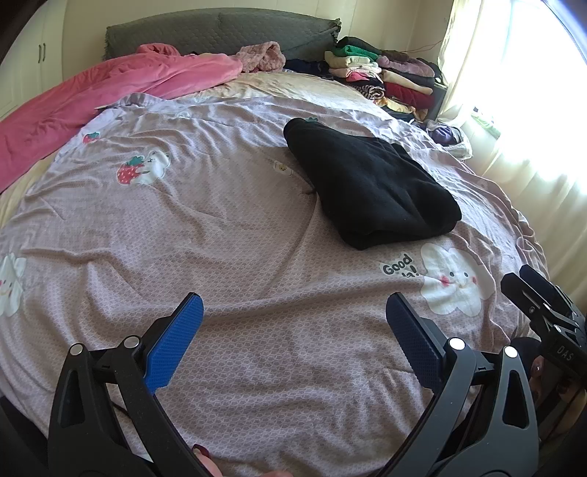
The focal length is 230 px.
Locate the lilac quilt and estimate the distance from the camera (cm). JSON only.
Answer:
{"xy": [220, 239], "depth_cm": 21.6}

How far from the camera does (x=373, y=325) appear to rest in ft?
0.574

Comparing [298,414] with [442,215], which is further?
[442,215]

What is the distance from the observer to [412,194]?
25.3 centimetres

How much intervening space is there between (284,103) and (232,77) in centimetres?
58.6

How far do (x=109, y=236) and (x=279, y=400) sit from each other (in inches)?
8.90

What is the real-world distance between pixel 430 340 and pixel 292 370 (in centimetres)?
11.1

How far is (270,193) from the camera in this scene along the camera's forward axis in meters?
0.282

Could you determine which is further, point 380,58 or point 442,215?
point 380,58

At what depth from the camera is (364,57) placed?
1.331 m

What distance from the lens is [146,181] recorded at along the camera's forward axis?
10.18 inches

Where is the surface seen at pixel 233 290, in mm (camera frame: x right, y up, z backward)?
(-49, -47, -178)

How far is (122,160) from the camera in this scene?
284 millimetres

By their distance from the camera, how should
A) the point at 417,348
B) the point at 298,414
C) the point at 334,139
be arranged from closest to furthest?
the point at 417,348, the point at 298,414, the point at 334,139

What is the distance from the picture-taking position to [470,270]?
0.789ft

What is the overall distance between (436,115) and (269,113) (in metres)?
1.768

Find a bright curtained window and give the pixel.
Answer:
(514, 92)

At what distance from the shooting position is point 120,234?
0.620 ft

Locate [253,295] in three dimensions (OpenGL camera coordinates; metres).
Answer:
(-0.033, -0.051, -0.178)
